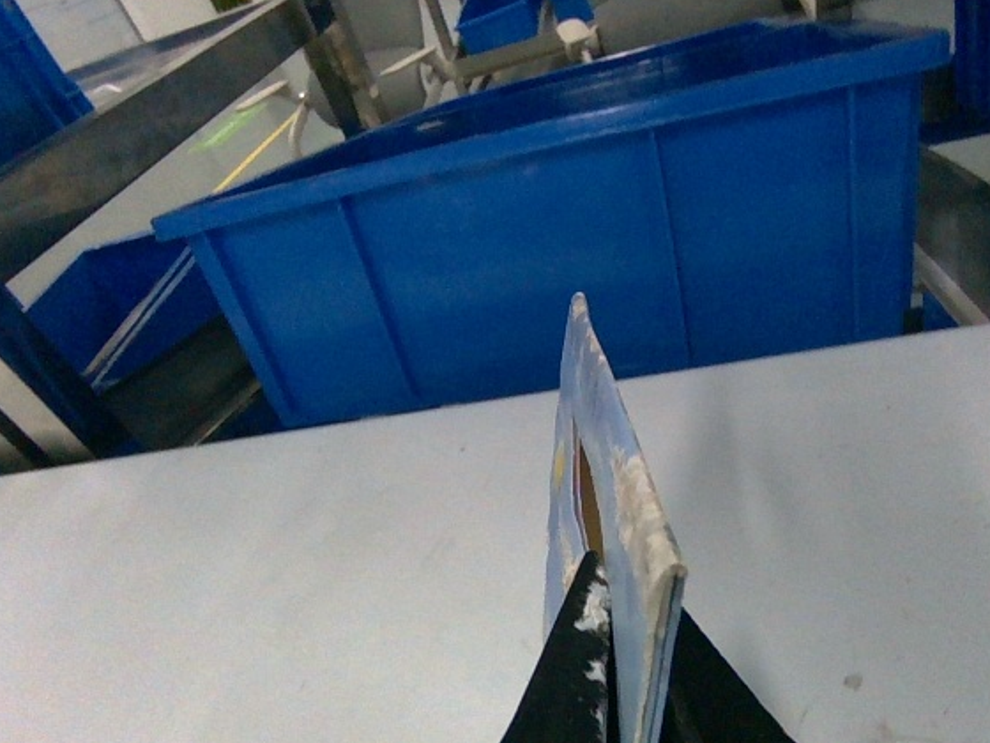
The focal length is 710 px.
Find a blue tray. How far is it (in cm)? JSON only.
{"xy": [715, 181], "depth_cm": 38.4}
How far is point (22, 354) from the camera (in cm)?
46.6
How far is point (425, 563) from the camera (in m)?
0.331
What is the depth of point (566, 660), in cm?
7.5
